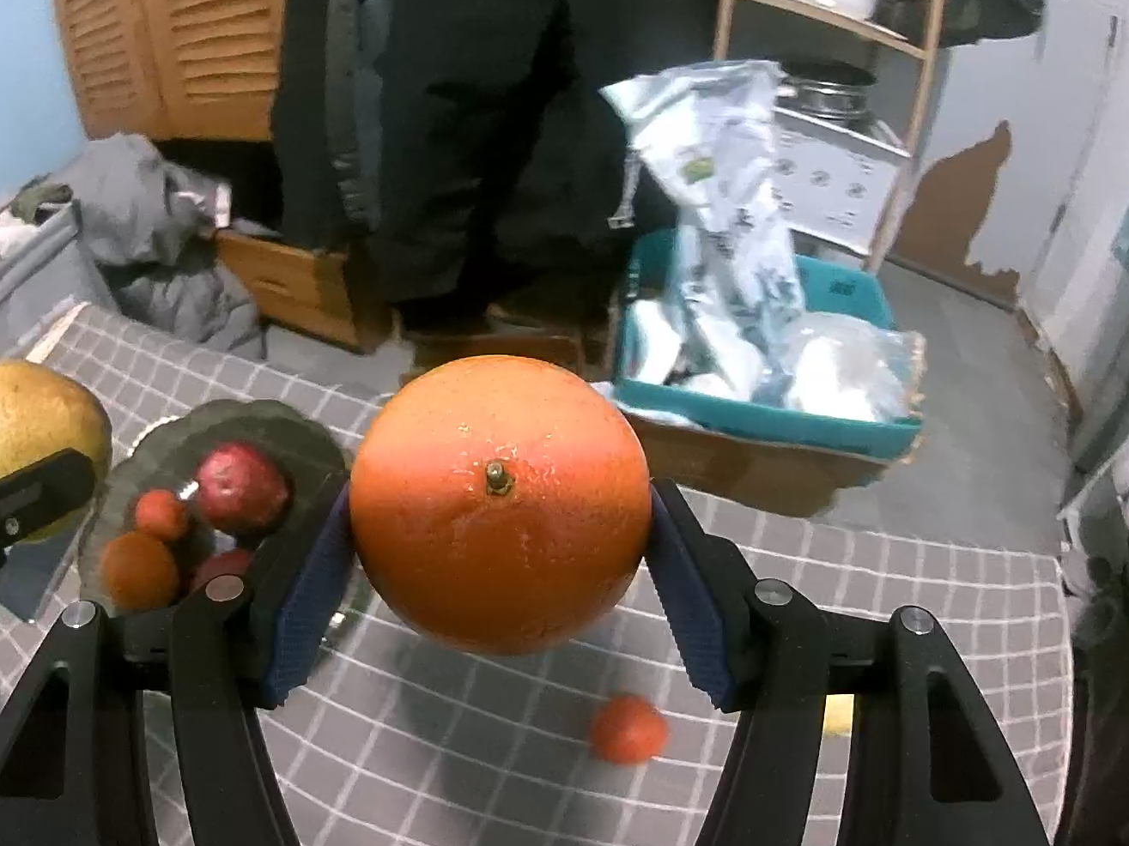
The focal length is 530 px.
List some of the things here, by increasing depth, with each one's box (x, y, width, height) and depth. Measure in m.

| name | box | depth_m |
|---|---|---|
| small orange tomato | [590, 694, 79, 70] | 0.236 |
| small orange tomato | [133, 489, 58, 56] | 0.330 |
| red apple | [196, 442, 96, 94] | 0.330 |
| green glass plate | [76, 400, 296, 243] | 0.388 |
| white plastic bag | [603, 61, 201, 339] | 0.452 |
| white plastic bag | [783, 312, 142, 110] | 0.481 |
| teal plastic basket | [614, 232, 307, 228] | 0.620 |

